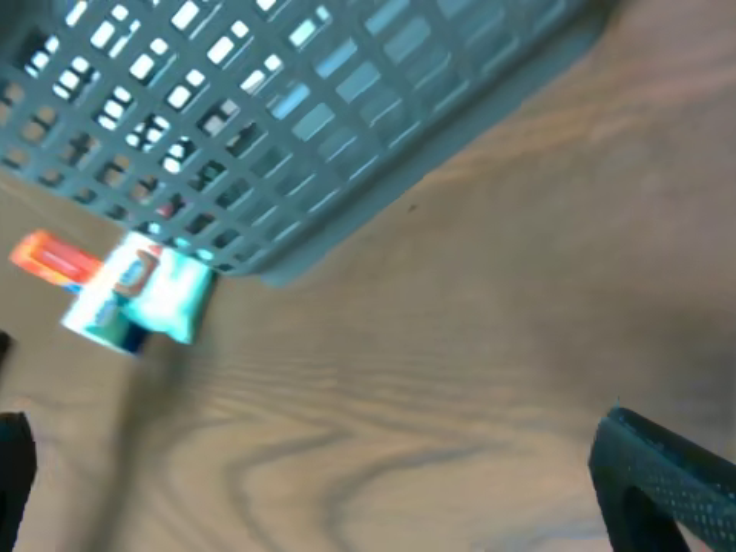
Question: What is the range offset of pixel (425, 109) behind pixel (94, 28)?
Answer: 8.9 cm

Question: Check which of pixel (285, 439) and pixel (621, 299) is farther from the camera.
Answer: pixel (285, 439)

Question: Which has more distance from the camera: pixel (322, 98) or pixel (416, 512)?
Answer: pixel (322, 98)

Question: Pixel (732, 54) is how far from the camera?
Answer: 26.4 cm

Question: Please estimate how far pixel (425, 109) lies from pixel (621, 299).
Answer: 16.6 cm

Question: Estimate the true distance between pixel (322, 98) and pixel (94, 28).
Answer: 12.7 cm

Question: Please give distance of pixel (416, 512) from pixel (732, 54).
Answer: 27.5 cm

